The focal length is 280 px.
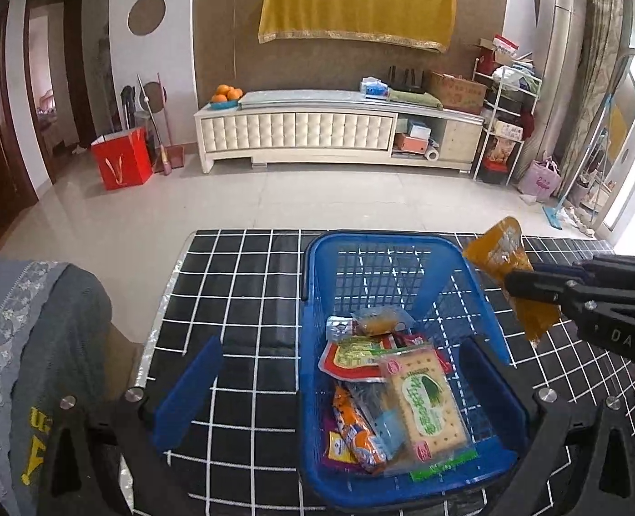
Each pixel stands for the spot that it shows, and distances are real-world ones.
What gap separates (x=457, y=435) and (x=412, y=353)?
9.2cm

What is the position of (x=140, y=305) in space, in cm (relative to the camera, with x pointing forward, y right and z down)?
(88.4, -66.8, 17.8)

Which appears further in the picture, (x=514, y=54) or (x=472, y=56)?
(x=472, y=56)

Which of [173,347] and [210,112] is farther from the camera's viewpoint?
[210,112]

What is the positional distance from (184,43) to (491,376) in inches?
78.79

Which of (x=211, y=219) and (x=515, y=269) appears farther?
(x=211, y=219)

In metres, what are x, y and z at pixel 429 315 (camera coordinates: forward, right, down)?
(0.335, 0.143, 0.076)

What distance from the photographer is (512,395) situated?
0.061 m

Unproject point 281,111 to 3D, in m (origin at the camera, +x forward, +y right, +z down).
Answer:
(1.314, -0.199, -0.767)

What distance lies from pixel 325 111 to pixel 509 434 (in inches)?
59.78

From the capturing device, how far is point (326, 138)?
1.448 meters

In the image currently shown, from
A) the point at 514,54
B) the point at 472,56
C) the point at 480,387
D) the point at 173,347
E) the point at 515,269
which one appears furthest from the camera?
the point at 472,56

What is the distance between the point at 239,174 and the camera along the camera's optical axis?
1513 mm

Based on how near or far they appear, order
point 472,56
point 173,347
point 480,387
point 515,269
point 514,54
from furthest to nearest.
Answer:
point 472,56
point 514,54
point 173,347
point 515,269
point 480,387

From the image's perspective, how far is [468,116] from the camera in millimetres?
1326

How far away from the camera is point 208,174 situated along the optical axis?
1530 mm

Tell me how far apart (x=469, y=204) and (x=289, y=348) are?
1413 millimetres

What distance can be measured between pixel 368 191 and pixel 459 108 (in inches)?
31.66

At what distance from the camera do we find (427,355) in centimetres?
23.8

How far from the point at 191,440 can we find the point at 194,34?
1.978 metres

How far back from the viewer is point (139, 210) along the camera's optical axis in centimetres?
129.6

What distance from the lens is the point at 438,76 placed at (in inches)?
50.46

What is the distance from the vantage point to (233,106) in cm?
131.8
